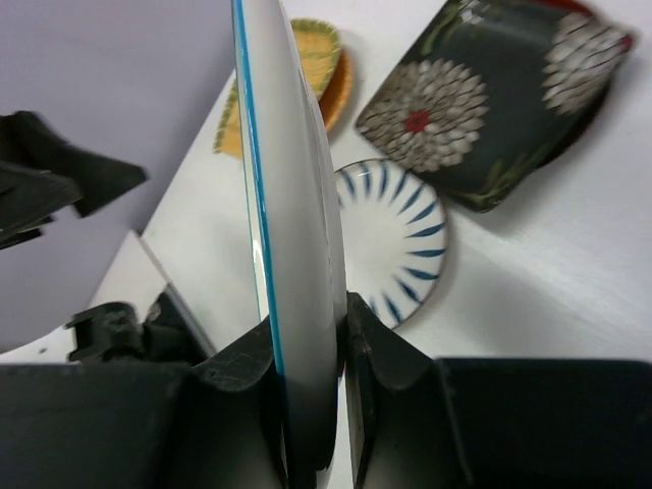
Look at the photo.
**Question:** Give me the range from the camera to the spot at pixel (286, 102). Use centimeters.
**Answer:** 8.5cm

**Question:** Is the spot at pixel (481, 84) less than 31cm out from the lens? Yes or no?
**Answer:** No

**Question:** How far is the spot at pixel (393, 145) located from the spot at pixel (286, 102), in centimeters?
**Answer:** 35.2cm

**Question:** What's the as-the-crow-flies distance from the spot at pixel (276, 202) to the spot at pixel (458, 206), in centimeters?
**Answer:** 34.9cm

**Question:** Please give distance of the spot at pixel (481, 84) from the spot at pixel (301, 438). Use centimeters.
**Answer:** 39.3cm

